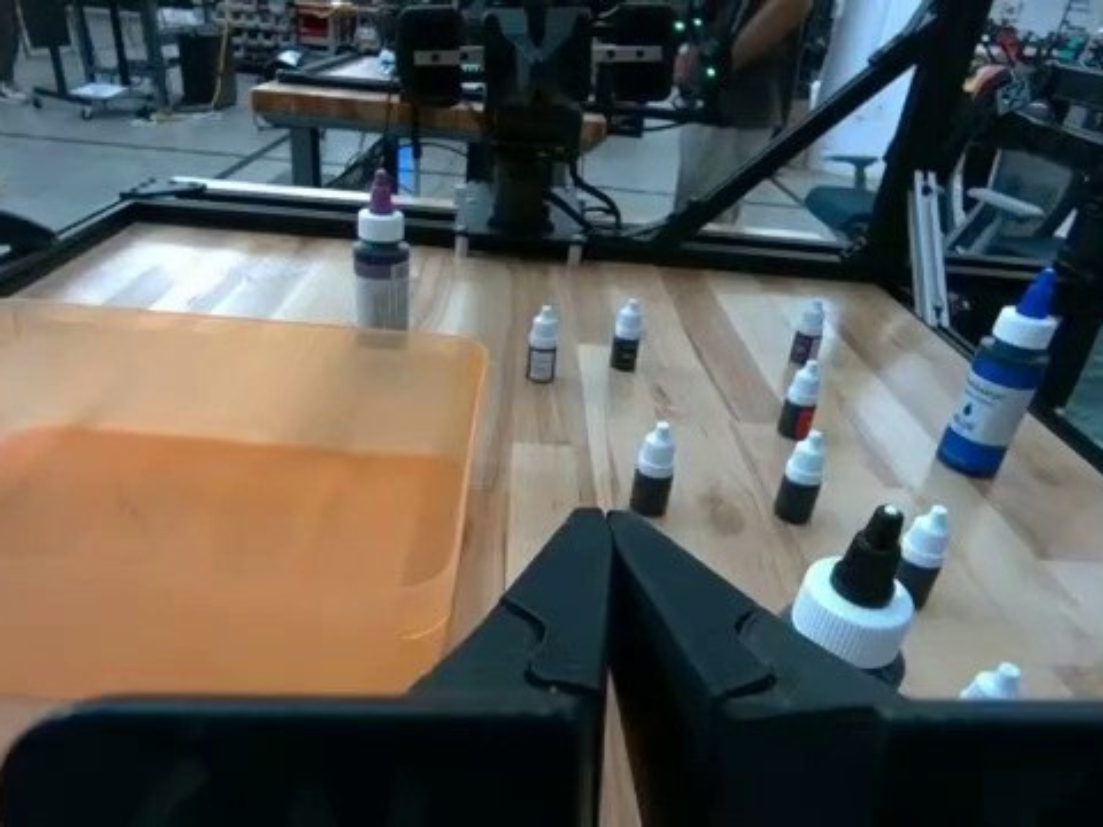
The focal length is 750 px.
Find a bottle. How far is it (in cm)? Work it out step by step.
Position in the image: (1009, 359)
Edges: (962, 473), (1049, 270)
Size in pixels = √((1049 - 962)² + (473 - 270)²) = 221 px
Physical size ≈ 12.1 cm
Depth = focal length · physical size / size in pixels = 750 · 12.1 / 221 = 41.1 cm
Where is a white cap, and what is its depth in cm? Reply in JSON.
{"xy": [860, 632], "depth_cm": 17.6}
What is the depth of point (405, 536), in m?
0.318
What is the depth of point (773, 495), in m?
0.372
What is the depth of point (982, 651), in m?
0.294
